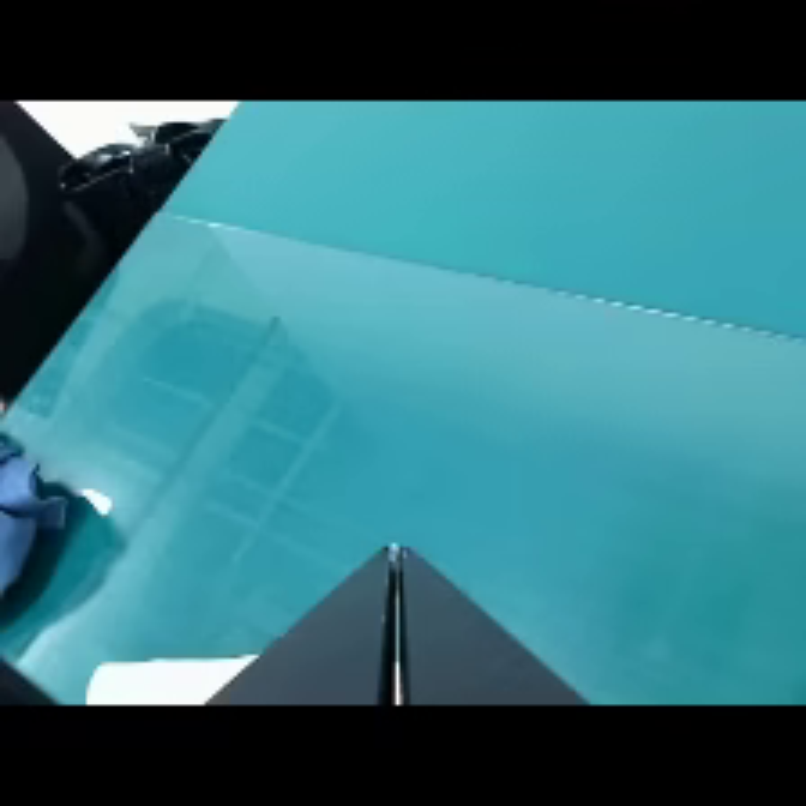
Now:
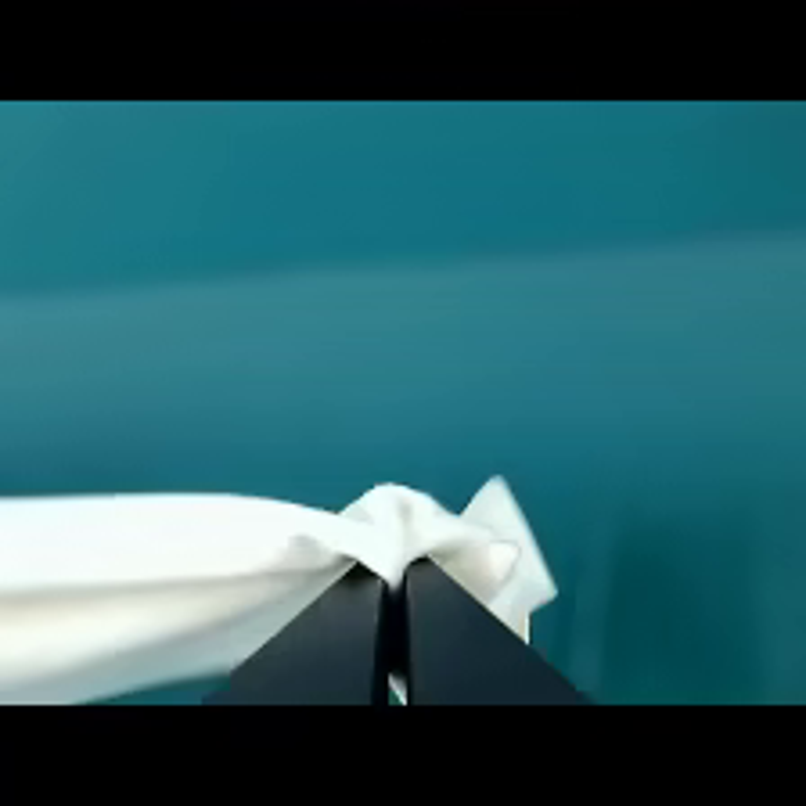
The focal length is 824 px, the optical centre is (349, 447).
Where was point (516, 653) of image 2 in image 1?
on the gripper
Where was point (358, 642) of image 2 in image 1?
on the gripper
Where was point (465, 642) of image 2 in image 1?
on the gripper
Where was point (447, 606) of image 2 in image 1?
on the gripper
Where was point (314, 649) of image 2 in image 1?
on the gripper
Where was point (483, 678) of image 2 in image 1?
on the gripper
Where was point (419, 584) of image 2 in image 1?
on the gripper
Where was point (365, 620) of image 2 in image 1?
on the gripper
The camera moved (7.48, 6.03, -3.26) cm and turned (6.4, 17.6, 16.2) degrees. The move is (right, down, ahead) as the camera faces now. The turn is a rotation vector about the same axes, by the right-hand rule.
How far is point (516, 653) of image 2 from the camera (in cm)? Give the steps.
Match in image 1: it moves with the camera, so can't triangulate
Depth by eye ≈ 11.8 cm
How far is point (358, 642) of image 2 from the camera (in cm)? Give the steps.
Match in image 1: it moves with the camera, so can't triangulate
Depth by eye ≈ 12.5 cm
